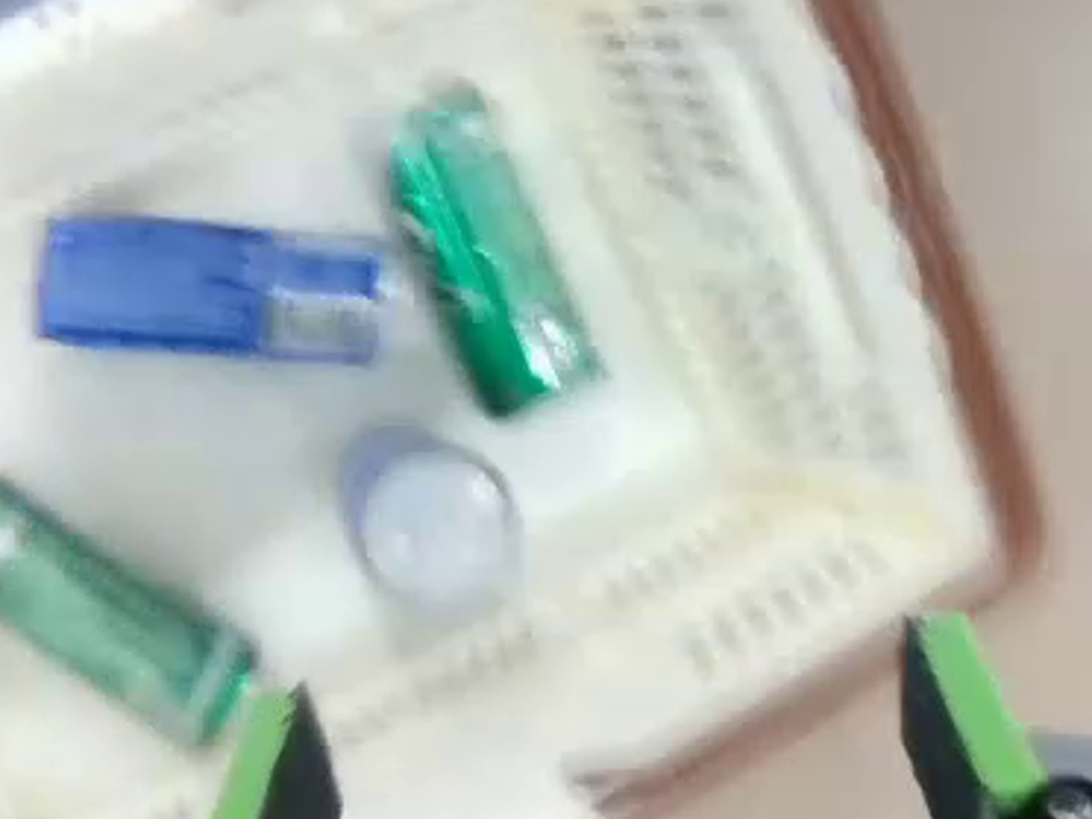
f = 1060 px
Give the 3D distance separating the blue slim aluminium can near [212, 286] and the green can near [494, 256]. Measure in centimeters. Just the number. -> 10.7
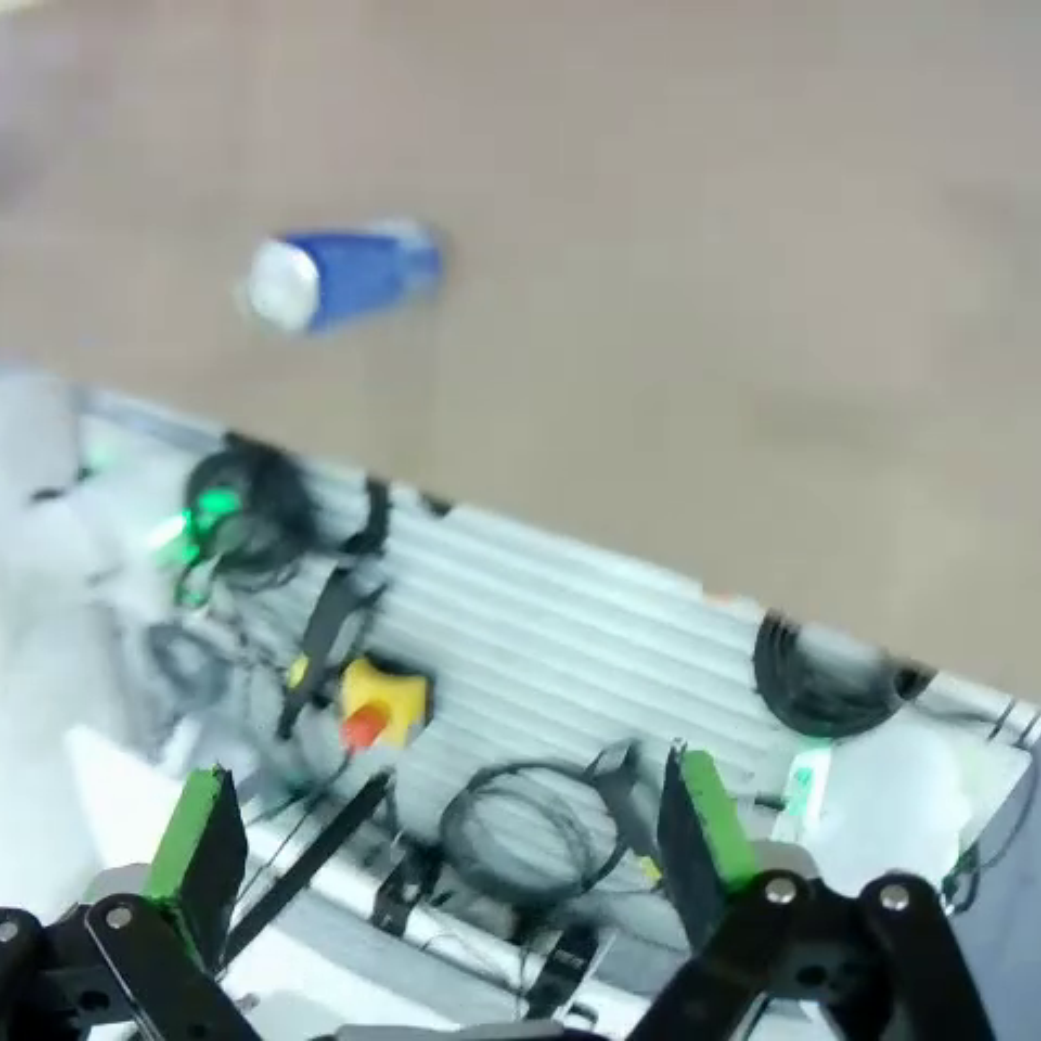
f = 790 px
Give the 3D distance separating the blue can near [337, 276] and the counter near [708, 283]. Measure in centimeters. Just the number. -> 19.8
